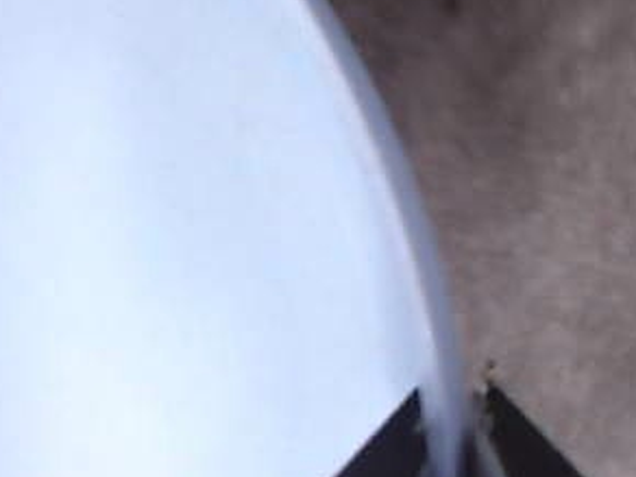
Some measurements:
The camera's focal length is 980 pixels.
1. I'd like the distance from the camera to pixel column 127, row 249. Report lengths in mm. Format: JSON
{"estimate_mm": 180}
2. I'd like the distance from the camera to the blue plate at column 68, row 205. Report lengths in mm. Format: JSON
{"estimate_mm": 187}
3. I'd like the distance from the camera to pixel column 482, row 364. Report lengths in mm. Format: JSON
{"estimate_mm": 209}
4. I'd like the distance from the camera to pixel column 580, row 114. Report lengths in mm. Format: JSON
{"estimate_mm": 195}
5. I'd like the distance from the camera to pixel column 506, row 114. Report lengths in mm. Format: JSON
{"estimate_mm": 202}
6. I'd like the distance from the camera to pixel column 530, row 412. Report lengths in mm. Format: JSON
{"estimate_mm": 205}
